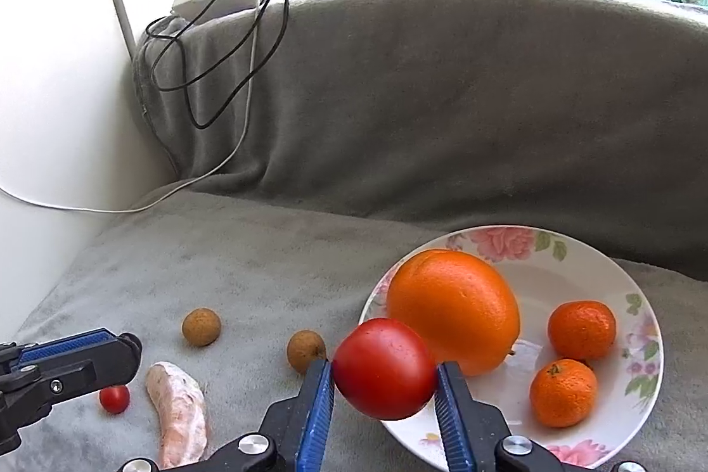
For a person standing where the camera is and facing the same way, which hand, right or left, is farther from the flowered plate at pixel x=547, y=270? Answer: Left
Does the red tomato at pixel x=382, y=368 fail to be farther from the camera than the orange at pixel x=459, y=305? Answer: Yes
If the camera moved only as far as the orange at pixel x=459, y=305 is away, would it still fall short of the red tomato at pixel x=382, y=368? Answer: No
